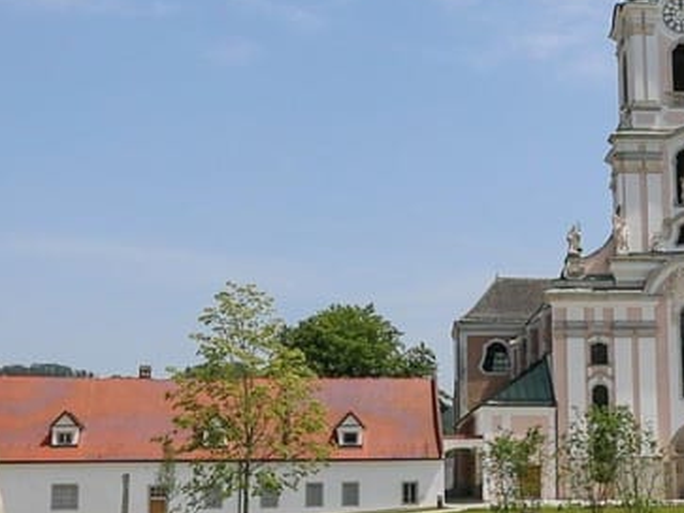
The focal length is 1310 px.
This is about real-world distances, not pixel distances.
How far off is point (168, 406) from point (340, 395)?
24.0ft

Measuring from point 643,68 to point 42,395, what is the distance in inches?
1243

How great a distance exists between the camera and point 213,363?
32367mm

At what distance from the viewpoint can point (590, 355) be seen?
59605 millimetres

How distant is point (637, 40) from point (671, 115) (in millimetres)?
4147

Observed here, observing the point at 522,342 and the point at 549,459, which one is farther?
the point at 522,342

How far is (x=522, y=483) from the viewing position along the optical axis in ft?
173

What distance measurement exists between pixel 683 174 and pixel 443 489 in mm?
19368

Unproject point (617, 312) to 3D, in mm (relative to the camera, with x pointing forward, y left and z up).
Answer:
(59811, -12761, -2608)

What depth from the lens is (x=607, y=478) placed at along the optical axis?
115 feet

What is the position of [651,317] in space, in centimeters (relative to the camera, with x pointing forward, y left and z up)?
(5977, -1438, -288)

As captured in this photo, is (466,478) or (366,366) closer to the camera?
(466,478)

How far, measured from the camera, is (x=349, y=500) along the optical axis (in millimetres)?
55363

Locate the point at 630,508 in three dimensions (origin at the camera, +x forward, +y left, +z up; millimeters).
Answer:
(30960, -6925, -6093)

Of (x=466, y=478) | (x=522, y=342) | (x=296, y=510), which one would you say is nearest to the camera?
(x=296, y=510)

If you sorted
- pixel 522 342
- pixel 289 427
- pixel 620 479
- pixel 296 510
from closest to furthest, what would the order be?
pixel 289 427 < pixel 620 479 < pixel 296 510 < pixel 522 342

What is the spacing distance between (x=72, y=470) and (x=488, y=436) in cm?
1780

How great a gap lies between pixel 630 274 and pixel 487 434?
10.1 meters

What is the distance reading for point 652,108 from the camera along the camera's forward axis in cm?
6260

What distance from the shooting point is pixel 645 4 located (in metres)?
63.3

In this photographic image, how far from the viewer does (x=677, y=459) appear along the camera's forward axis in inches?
2321

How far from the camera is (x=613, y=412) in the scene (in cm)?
3975

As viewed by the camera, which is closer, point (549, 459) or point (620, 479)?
point (620, 479)
